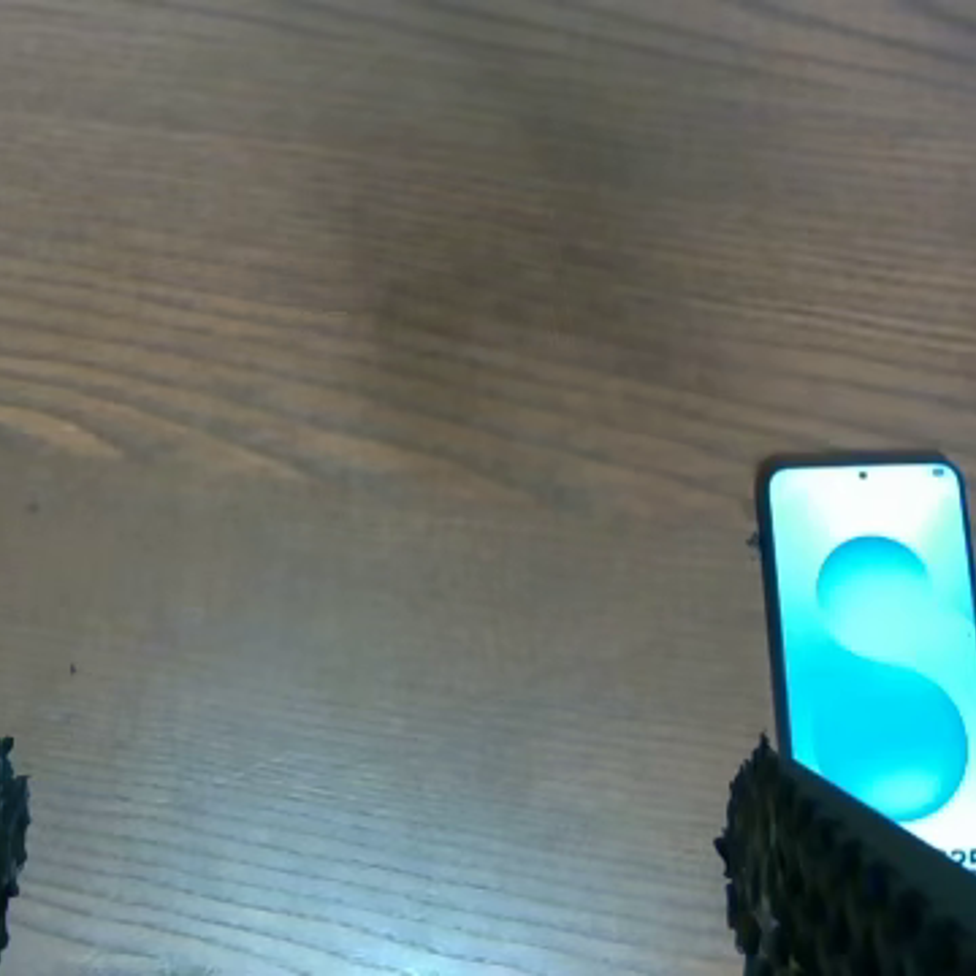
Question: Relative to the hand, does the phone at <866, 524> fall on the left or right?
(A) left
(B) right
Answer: (B)

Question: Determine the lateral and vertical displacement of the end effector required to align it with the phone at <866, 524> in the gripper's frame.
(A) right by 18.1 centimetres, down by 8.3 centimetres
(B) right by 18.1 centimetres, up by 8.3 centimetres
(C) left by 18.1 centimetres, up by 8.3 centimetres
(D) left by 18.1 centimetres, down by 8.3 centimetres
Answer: (A)

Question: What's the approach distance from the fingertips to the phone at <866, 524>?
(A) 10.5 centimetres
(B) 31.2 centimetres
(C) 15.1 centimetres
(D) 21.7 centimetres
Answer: (D)

